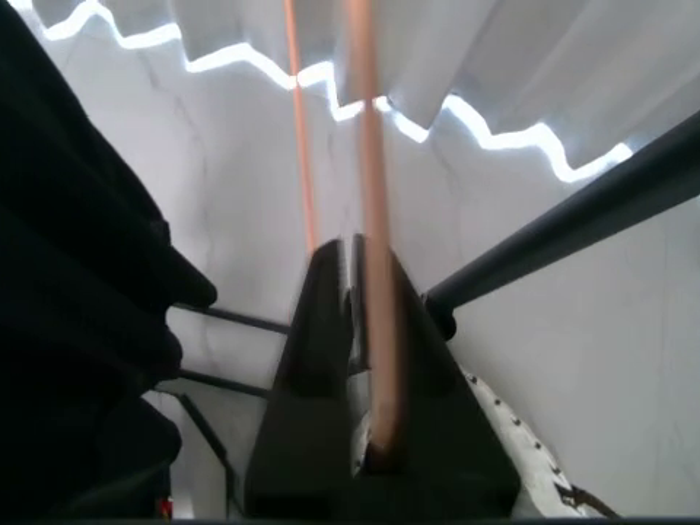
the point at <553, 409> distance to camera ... 113.7 cm.
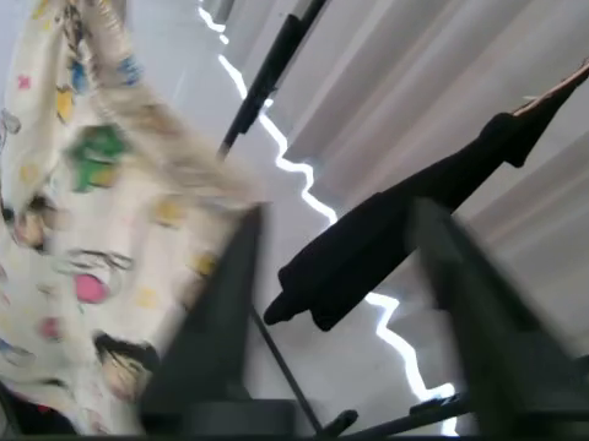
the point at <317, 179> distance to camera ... 150.7 cm.
